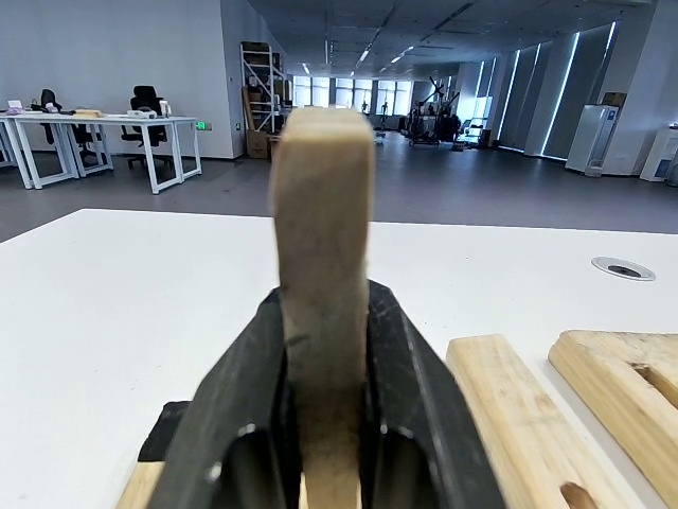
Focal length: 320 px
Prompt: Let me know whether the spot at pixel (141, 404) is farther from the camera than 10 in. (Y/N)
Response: N.

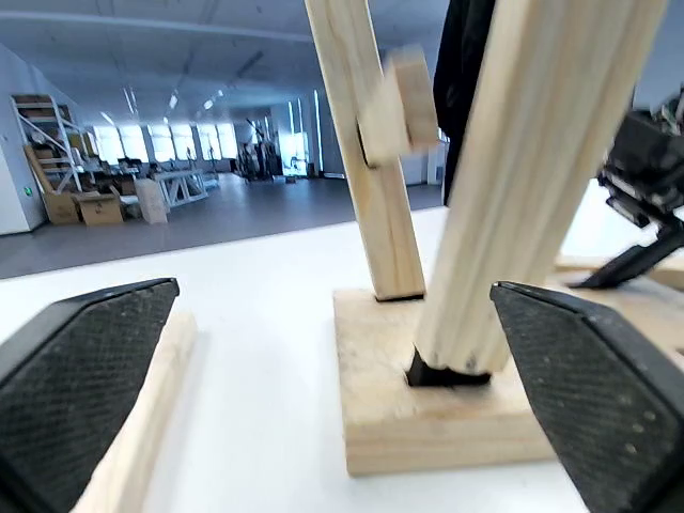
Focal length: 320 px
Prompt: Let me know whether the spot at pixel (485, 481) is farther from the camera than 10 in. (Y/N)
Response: N.

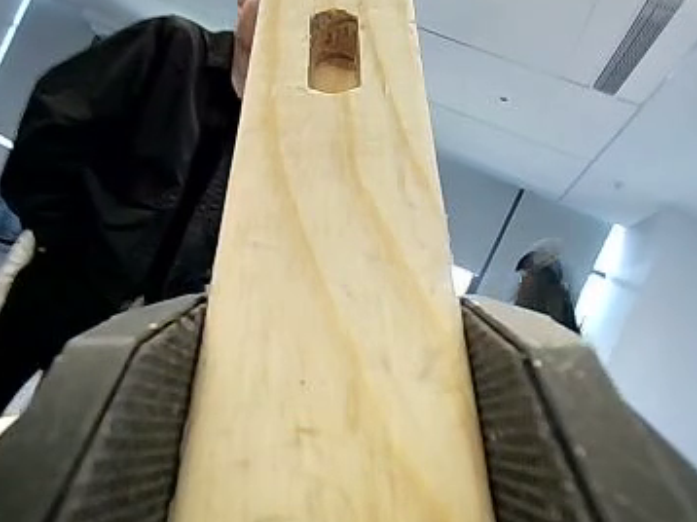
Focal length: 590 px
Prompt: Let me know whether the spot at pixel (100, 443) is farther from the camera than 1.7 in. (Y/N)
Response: Y.

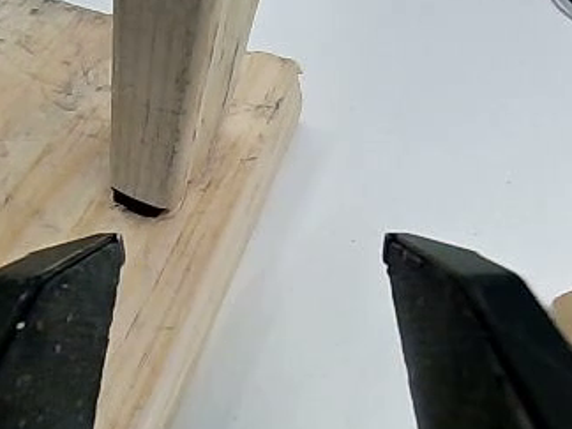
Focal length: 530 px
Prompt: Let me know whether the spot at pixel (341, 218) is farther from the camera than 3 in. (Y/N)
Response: Y.

